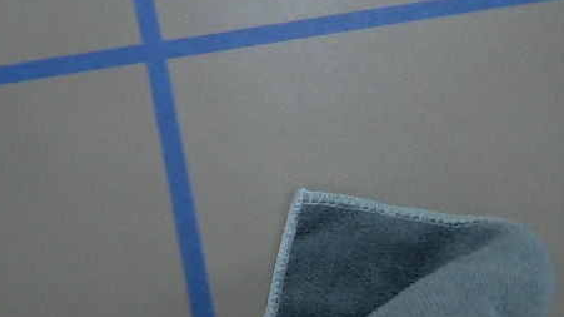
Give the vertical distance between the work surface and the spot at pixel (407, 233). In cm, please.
0.0 centimeters.
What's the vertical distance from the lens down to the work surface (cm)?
25.3 centimeters.
